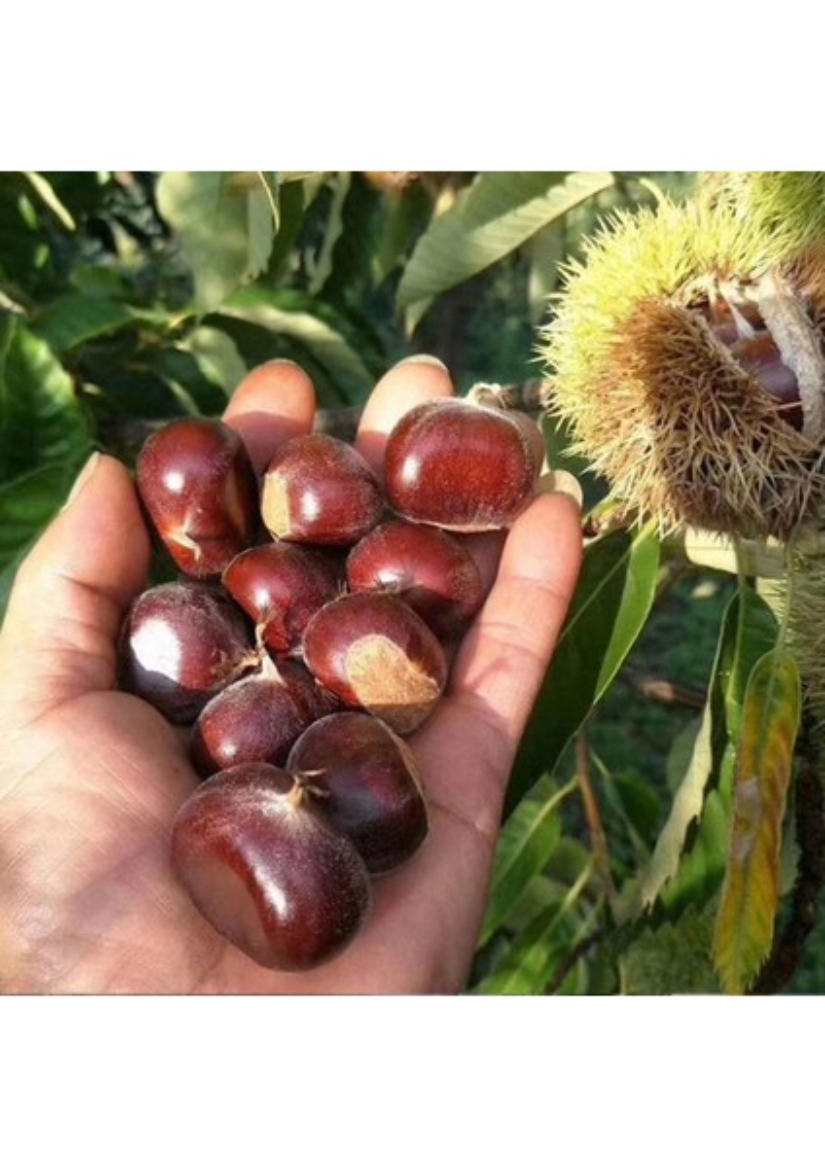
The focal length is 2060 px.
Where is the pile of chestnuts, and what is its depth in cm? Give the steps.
Pixel: (312, 652)
Edge pixels: (246, 952), (417, 407)
Size in the image = sqrt((417 - 246)^2 + (952 - 407)^2) = 571 px
Actual size: about 10.7 cm
Depth = focal length * actual size / size in the image = 2060 * 10.7 / 571 = 38.6 cm
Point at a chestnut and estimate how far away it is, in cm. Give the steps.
Pixel: (269, 868)
Edge pixels: (201, 786), (339, 952)
Size in the image = sqrt((339 - 201)^2 + (952 - 786)^2) = 216 px
Actual size: about 3.6 cm
Depth = focal length * actual size / size in the image = 2060 * 3.6 / 216 = 34.3 cm
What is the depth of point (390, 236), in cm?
49.4
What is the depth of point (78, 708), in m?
0.380
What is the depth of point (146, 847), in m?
0.368
